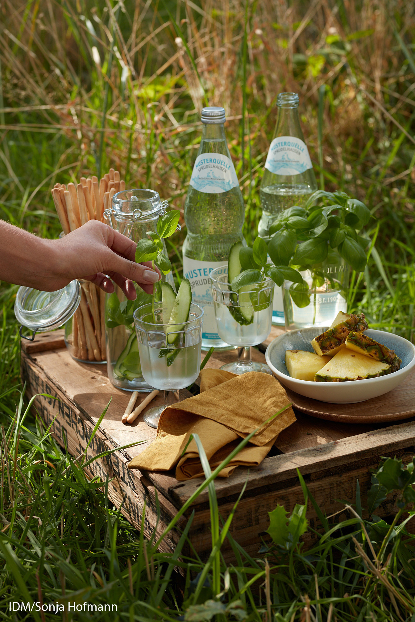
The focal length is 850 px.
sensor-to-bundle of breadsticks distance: 101 cm.
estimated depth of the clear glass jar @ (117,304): 93 cm.
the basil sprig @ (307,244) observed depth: 93 cm.
